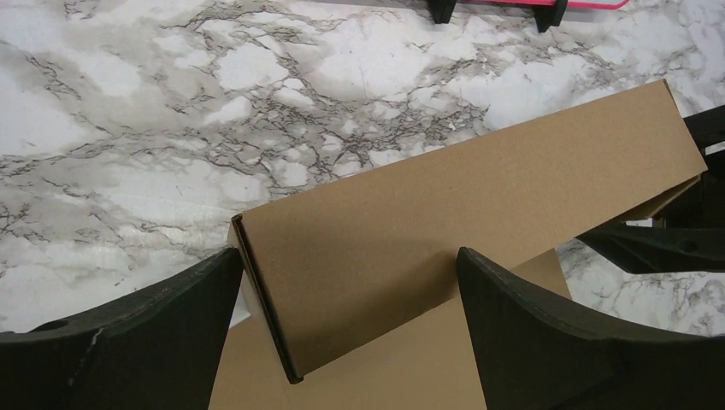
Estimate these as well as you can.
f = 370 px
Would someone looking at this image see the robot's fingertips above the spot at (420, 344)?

yes

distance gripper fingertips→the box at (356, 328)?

2.8 centimeters

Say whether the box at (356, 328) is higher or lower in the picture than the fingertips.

lower

